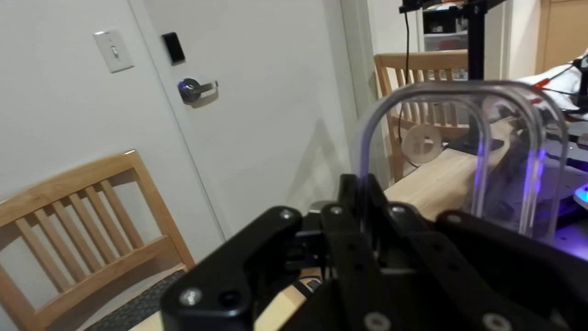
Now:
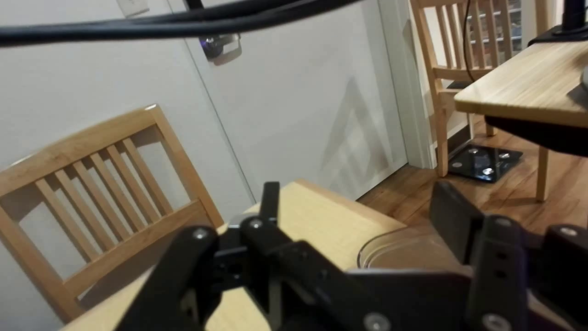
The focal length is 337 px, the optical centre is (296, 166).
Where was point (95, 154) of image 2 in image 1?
[73, 194]
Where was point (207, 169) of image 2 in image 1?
[179, 206]
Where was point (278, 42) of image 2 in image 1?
[252, 88]
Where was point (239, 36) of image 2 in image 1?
[216, 84]
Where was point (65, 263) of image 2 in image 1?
[37, 295]
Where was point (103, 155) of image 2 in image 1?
[80, 194]
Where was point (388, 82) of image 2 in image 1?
[354, 123]
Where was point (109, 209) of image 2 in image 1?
[83, 243]
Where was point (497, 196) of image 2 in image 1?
hidden
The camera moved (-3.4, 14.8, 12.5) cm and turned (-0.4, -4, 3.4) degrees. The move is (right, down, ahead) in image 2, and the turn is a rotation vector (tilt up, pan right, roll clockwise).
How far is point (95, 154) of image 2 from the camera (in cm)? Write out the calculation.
Same point in image 1: (73, 194)
Lens distortion: small
Corrected for the turn = (73, 194) rotated by (0.4, 4, -3.4) degrees = (107, 202)
Shift in y = 202 - 154 = 48 px
Pixels from centre = 202 - 166 = 36 px
Depth = (focal length · move down - pixels from centre · move ahead) / shift = (337 · 14.8 - 36 · 12.5) / 48 = (4987.6 - 450) / 48 = 4537.6 / 48 = 94.5 cm
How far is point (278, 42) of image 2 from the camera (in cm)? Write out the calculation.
Same point in image 1: (252, 88)
Lens distortion: small
Corrected for the turn = (252, 88) rotated by (0.4, 4, -3.4) degrees = (271, 88)
Shift in y = 88 - 42 = 46 px
Pixels from centre = 88 - 166 = -78 px
Depth = (focal length · move down - pixels from centre · move ahead) / shift = (337 · 14.8 - (-78) · 12.5) / 46 = (4987.6 - (-975)) / 46 = 5962.6 / 46 = 129.6 cm
